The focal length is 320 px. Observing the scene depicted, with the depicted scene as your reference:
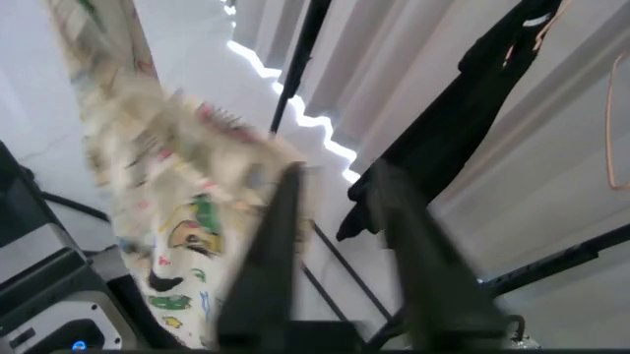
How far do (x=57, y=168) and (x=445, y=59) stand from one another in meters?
1.275

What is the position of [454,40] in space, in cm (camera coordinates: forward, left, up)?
(93.6, -41.4, 39.9)

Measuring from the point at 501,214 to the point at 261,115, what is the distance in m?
1.021

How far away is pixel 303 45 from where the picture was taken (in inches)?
31.33

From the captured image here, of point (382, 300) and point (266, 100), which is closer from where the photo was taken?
point (382, 300)

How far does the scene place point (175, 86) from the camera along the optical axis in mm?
1386

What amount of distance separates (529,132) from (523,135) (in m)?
0.017

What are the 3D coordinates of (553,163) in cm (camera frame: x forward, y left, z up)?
(86.4, -65.6, 3.3)

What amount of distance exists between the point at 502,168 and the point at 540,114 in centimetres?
18.9

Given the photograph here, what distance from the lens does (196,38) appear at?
1.590 metres

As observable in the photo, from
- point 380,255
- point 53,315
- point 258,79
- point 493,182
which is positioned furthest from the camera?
point 258,79

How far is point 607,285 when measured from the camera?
84.9cm

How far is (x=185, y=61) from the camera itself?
1486 mm

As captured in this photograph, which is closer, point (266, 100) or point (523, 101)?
point (523, 101)

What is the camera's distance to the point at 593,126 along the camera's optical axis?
77.2 cm

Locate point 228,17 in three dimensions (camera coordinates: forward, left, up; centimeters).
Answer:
(175.7, 47.2, 88.0)

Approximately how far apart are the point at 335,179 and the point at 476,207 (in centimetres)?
55.4

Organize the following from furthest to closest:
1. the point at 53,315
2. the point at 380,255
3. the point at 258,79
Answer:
1. the point at 258,79
2. the point at 380,255
3. the point at 53,315

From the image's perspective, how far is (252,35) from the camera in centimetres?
157.5

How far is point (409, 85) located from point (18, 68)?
57.23 inches

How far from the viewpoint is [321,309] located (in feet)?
3.500

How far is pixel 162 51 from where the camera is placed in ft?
4.852

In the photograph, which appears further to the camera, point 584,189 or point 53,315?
point 584,189
